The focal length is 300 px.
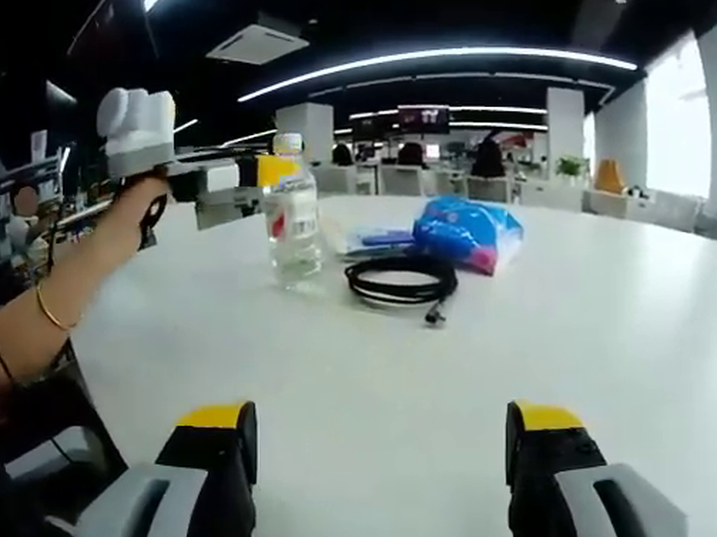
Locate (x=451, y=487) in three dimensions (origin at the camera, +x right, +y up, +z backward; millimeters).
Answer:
(44, -109, -116)

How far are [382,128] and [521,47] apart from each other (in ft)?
8.100

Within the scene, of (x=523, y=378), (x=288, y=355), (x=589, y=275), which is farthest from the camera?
(x=589, y=275)

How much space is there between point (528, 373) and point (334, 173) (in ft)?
12.776

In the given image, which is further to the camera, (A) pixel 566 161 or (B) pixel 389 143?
(B) pixel 389 143

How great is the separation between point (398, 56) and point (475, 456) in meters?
5.059

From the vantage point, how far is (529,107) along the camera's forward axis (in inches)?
183.82

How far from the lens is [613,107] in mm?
3410

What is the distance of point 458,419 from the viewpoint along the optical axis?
0.161m

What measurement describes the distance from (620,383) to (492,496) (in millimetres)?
144

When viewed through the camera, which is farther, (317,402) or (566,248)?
(566,248)

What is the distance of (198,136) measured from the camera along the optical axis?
5208 mm

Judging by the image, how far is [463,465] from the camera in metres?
0.128

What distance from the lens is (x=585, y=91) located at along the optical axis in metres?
3.938

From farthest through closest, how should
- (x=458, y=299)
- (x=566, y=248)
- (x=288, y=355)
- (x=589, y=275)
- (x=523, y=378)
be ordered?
1. (x=566, y=248)
2. (x=589, y=275)
3. (x=458, y=299)
4. (x=288, y=355)
5. (x=523, y=378)

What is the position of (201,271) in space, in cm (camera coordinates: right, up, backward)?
(-26.4, -0.4, -46.1)

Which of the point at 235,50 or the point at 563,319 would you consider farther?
the point at 235,50

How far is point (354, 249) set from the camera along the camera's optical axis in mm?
454

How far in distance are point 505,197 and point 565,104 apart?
157.19 inches

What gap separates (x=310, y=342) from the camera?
258mm

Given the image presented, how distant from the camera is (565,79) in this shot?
3785mm

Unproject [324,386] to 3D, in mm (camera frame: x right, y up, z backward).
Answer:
(-25, -83, -202)

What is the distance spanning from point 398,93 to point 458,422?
6.509m
